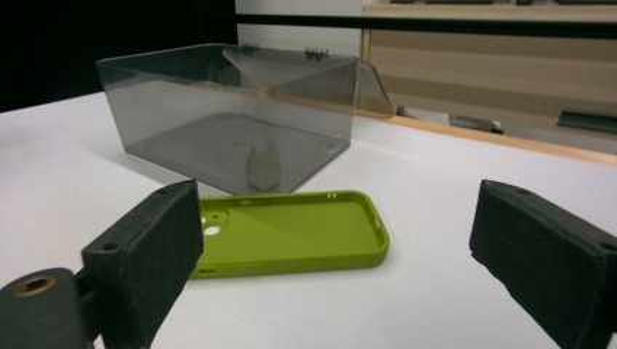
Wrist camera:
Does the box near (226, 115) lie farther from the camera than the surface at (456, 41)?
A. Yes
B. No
B
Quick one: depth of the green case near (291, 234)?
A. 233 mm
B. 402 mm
A
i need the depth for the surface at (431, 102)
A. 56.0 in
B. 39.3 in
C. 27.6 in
A
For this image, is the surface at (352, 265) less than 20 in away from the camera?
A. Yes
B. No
A
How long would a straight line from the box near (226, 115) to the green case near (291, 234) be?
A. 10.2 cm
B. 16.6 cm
A
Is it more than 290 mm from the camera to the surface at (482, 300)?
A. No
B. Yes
A
